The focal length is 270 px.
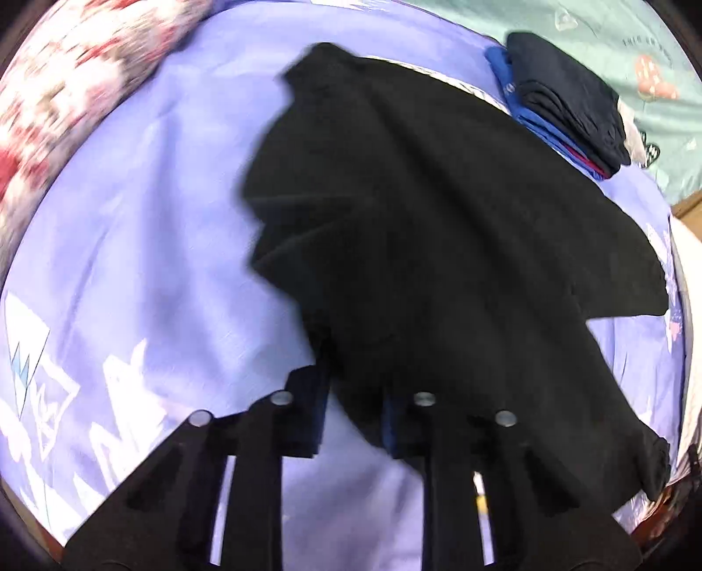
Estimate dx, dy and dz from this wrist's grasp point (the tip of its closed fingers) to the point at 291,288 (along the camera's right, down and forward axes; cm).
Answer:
(-3.1, -3.1, 1.0)

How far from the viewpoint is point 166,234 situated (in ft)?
0.48

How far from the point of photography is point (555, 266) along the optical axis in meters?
0.15

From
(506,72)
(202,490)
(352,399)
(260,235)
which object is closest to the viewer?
(202,490)

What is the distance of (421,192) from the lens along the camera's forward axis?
159 mm

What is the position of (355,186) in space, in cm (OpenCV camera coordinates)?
(0.3, -5.5, 15.2)

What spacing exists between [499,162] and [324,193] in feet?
0.46

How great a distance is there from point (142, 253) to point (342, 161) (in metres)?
0.14

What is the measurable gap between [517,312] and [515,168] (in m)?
0.12

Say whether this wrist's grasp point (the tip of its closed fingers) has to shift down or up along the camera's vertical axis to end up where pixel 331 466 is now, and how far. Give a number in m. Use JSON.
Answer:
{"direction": "down", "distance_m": 0.065}

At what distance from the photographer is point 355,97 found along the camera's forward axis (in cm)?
17.5

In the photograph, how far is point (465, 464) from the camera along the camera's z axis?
5.1cm

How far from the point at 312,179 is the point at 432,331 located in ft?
0.36

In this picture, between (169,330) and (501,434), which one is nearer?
(501,434)

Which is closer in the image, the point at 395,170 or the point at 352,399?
the point at 352,399

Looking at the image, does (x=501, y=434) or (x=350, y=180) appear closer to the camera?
(x=501, y=434)

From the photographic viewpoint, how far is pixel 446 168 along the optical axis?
0.533ft

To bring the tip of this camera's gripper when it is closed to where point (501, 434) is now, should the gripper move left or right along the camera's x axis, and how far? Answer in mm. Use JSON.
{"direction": "right", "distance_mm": 44}

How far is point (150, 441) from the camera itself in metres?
0.10

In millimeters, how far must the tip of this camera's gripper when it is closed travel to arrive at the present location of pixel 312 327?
23

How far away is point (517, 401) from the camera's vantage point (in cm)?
12.6

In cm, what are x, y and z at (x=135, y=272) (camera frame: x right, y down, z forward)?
(-13.7, -0.5, 13.3)

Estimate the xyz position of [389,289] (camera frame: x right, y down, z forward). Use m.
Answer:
(0.020, 0.004, 0.135)

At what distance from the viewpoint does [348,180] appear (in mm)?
154

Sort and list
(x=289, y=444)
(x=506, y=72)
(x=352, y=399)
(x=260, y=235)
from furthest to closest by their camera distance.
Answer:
1. (x=506, y=72)
2. (x=260, y=235)
3. (x=352, y=399)
4. (x=289, y=444)

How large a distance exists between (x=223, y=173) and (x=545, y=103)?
32.9 cm

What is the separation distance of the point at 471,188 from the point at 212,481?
7.84 inches
